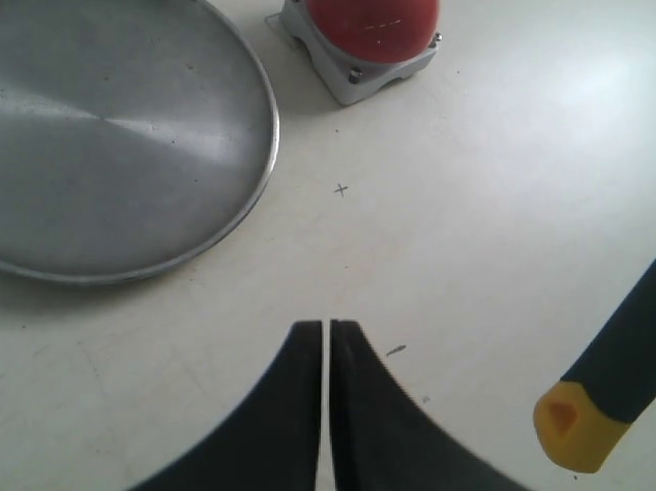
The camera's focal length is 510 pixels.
Of point (35, 332) and the glossy red dome button at (374, 18), which one is farther from the camera? Reply in plain English. Of the glossy red dome button at (374, 18) and point (35, 332), the one sitting further away is the glossy red dome button at (374, 18).
what is distance of point (89, 452) to the camera
Reply in plain English. Looking through the camera, point (89, 452) is about 245 mm away.
the depth at point (172, 283)? Reply in plain English. Looking through the camera, point (172, 283) is about 277 mm away.
What distance is point (102, 24) from the camera at? Reply in plain English. The distance between the lens and point (102, 24) is 307 mm.
Which object lies further away from the lens, point (529, 30) or point (221, 439)? Reply in plain English. Between point (529, 30) and point (221, 439), the object deeper in the scene is point (529, 30).
If I'm looking through this camera, how far away is point (191, 37)? Reply in plain English. The estimated depth of point (191, 37) from the camera is 319 mm.
What's the spatial distance between point (102, 24) and the glossy red dome button at (374, 18)? Reply in plain English. The distance of point (102, 24) from the glossy red dome button at (374, 18) is about 165 mm.
